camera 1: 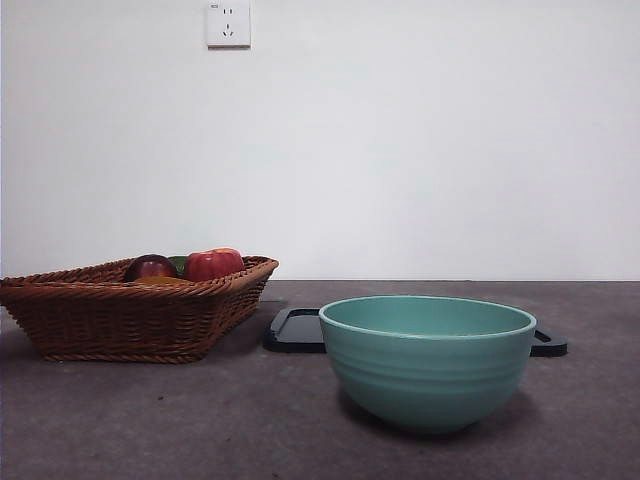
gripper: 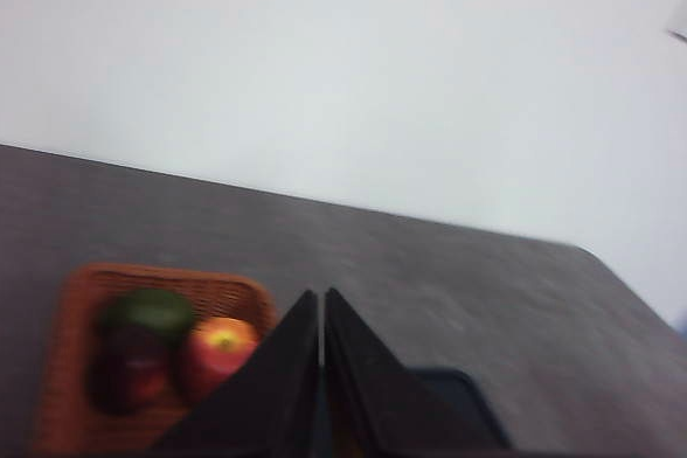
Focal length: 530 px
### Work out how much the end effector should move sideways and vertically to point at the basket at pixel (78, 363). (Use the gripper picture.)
left 19.6 centimeters / down 21.9 centimeters

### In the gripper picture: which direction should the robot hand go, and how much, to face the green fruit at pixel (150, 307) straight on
left 15.3 centimeters / down 20.2 centimeters

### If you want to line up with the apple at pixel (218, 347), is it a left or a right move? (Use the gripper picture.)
left

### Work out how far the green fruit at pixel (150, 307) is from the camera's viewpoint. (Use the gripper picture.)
47.1 centimeters

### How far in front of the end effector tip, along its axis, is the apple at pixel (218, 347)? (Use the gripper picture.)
26.6 centimeters

